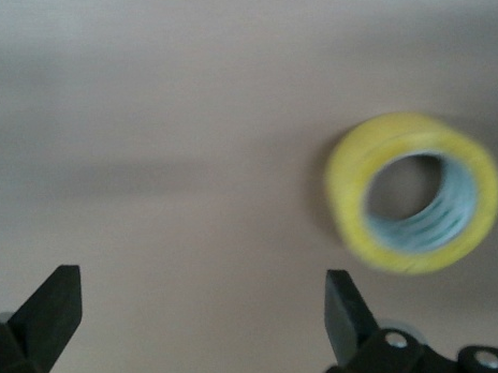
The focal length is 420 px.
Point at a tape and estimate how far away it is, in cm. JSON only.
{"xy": [423, 242], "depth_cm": 31.1}
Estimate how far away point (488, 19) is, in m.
0.290
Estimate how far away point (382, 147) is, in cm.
28.3
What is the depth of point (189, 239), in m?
0.356
